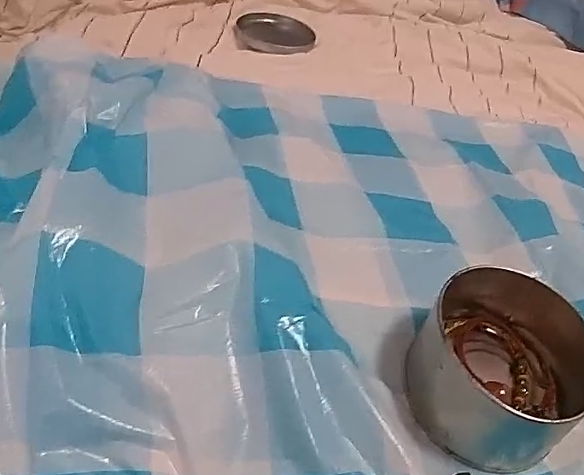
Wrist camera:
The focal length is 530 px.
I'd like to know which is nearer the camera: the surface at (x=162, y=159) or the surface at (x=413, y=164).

surface at (x=162, y=159)

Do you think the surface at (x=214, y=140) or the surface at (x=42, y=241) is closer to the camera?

surface at (x=42, y=241)

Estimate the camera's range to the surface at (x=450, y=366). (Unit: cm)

21.5

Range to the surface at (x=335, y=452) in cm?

20.3

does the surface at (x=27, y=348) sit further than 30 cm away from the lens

nope

